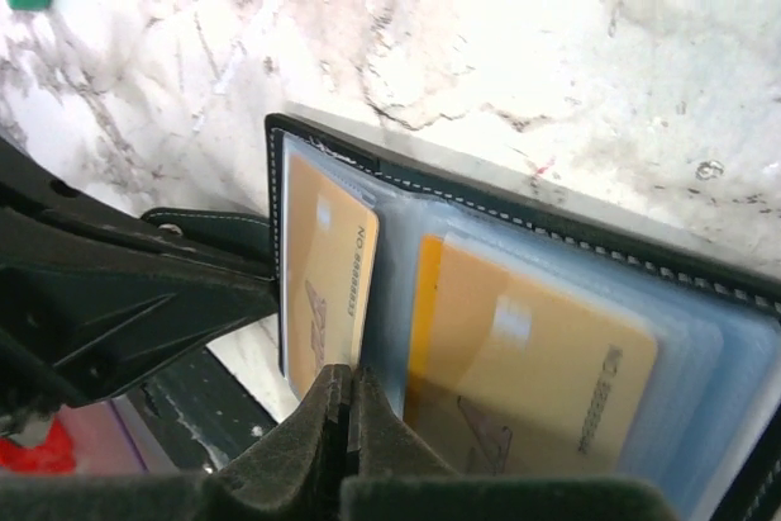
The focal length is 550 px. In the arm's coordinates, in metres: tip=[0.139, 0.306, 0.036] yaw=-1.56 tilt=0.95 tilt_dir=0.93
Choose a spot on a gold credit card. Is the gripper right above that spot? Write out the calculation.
Gold credit card: pixel (532, 364)
Where the gripper would land: (415, 351)
Gap right in the image ≈ 0.045 m
Gap up in the image ≈ 0.016 m (measured parallel to the ground, though from here the point appears below the landing spot)
Image right, in the arm's axes = (cos(yaw), sin(yaw)) = (cos(-1.56), sin(-1.56)) = (0.011, -1.000)
Image up, in the arm's axes = (-sin(yaw), cos(yaw)) = (1.000, 0.011)
Move = gap right × image right + gap up × image up = 0.045 × (0.011, -1.000) + 0.016 × (1.000, 0.011) = (0.016, -0.045) m
New position = tip + move = (0.139, 0.306) + (0.016, -0.045) = (0.155, 0.261) m
Length of the move = √(0.016² + (-0.045)²) = 0.048 m
Lined up (within 0.02 m)? 0.048 ≥ 0.02, so no
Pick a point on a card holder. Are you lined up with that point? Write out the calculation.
Card holder: pixel (751, 309)
Where the gripper would land: (415, 351)
Gap right in the image ≈ 0.081 m
Gap up in the image ≈ 0.036 m
Image right, in the arm's axes = (cos(yaw), sin(yaw)) = (cos(-1.56), sin(-1.56)) = (0.011, -1.000)
Image up, in the arm's axes = (-sin(yaw), cos(yaw)) = (1.000, 0.011)
Move = gap right × image right + gap up × image up = 0.081 × (0.011, -1.000) + 0.036 × (1.000, 0.011) = (0.037, -0.081) m
New position = tip + move = (0.139, 0.306) + (0.037, -0.081) = (0.176, 0.225) m
Length of the move = √(0.037² + (-0.081)²) = 0.089 m
Lined up (within 0.02 m)? 0.089 ≥ 0.02, so no
